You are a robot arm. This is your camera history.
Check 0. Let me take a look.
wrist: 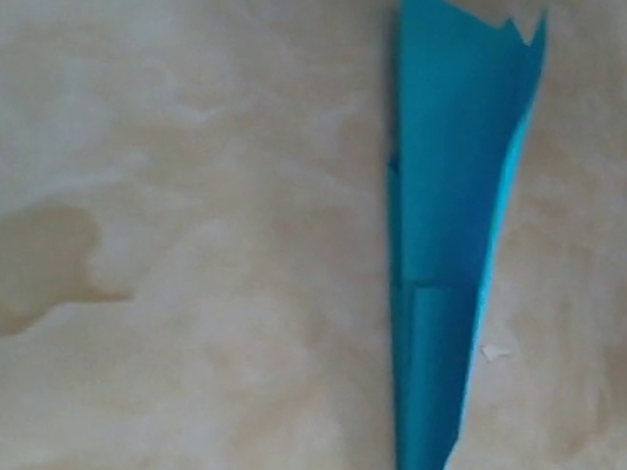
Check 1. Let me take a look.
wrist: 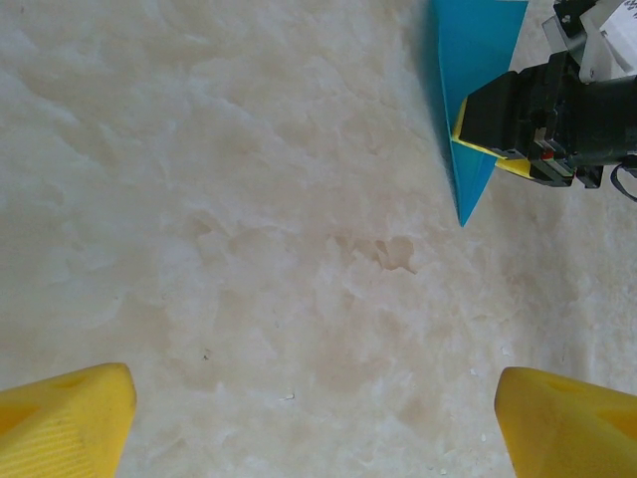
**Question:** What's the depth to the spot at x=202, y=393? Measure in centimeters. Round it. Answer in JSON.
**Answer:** {"value_cm": 20}

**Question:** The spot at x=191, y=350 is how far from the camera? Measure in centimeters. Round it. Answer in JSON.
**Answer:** {"value_cm": 20}

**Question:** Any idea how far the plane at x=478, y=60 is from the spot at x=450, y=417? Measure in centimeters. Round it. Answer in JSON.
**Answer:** {"value_cm": 30}

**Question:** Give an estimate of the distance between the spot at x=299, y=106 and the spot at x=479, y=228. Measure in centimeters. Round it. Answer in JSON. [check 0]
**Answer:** {"value_cm": 8}

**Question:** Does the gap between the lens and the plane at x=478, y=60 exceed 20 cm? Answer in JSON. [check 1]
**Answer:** {"value": true}

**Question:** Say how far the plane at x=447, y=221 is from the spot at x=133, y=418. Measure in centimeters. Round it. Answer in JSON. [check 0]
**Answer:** {"value_cm": 12}

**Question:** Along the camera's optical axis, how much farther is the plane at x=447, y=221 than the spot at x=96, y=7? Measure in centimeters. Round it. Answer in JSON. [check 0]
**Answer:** {"value_cm": 6}

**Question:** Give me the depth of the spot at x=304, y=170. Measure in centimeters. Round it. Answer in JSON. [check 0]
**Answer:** {"value_cm": 20}

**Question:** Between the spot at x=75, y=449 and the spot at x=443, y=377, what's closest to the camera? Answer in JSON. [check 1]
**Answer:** {"value": "spot at x=75, y=449"}

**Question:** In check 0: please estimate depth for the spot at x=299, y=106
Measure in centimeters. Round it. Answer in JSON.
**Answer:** {"value_cm": 20}

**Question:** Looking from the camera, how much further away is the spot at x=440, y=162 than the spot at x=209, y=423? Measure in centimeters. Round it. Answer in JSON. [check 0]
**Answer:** {"value_cm": 6}

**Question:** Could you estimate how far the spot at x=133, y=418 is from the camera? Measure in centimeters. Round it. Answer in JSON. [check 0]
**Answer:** {"value_cm": 16}

